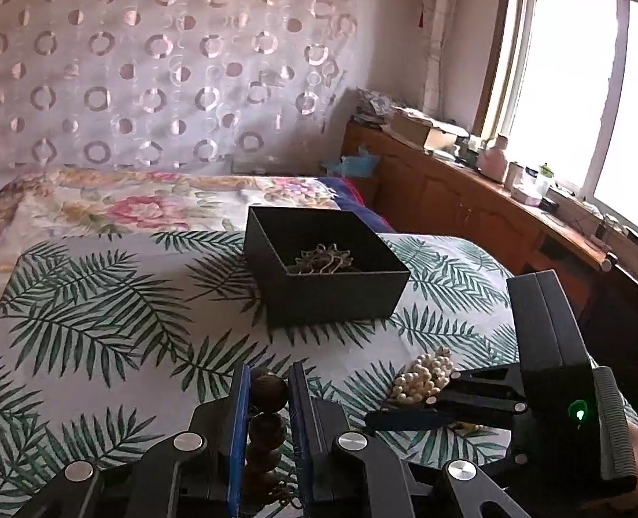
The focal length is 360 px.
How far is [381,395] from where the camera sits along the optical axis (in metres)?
0.263

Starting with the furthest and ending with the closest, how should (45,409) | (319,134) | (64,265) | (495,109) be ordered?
(319,134), (495,109), (64,265), (45,409)

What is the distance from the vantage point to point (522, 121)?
177.4 cm

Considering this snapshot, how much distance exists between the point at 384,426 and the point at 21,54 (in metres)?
2.233

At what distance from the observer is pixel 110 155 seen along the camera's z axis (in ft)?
5.704

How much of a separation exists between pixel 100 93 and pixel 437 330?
201.3cm

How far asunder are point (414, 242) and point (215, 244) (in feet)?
0.982

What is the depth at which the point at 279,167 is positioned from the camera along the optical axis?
7.478ft

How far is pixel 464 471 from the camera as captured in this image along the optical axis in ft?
0.214

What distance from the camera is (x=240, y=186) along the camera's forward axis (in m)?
1.378

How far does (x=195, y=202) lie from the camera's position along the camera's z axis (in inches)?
46.54

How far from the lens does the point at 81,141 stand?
1605 millimetres

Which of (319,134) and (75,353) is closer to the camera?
(75,353)

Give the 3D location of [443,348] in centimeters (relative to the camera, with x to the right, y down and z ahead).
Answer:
(11.9, 8.2, 31.5)

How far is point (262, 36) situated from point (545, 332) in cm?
216.8

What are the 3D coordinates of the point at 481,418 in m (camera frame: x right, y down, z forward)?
(0.102, 0.093, 0.185)

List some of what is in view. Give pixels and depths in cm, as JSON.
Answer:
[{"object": "box", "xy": [338, 300], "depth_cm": 30.9}]

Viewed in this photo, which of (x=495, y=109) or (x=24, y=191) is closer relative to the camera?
(x=24, y=191)
